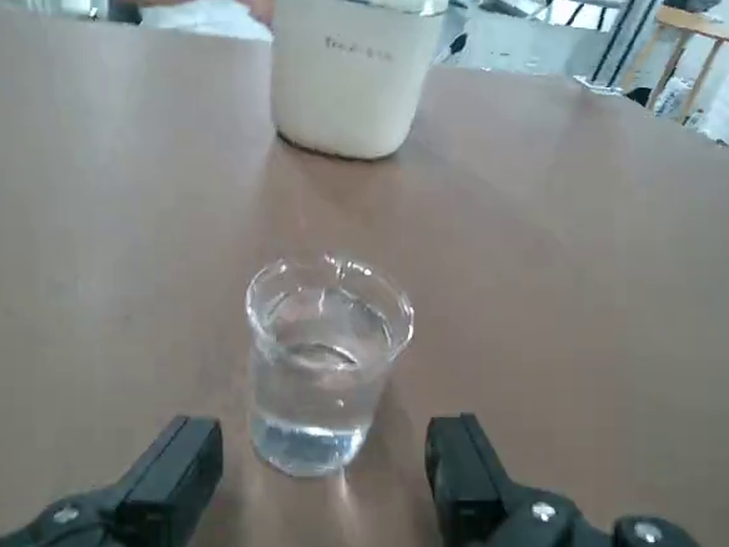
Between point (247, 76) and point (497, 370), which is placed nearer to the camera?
point (497, 370)

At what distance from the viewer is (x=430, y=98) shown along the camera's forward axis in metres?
0.587

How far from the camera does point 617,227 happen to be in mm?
417

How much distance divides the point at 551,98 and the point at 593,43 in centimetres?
228.6

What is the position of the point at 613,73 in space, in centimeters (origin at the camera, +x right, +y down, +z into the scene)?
(41.2, -33.2, 79.7)

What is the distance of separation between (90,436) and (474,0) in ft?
8.748

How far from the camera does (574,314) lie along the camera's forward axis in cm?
31.1

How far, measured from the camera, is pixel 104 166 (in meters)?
0.334

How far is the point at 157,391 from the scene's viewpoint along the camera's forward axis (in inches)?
8.22

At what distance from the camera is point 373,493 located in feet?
0.634

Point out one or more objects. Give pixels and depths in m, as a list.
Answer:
- table [106,254]: 0.268 m

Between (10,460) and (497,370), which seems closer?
(10,460)

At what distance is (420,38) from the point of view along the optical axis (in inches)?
13.85

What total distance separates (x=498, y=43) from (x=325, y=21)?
2.457m

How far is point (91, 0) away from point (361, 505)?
52.13 inches

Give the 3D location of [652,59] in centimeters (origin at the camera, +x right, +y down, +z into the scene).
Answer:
(161.8, -120.6, 271.0)

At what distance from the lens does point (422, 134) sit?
49.4 centimetres

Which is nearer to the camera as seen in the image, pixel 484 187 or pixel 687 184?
pixel 484 187
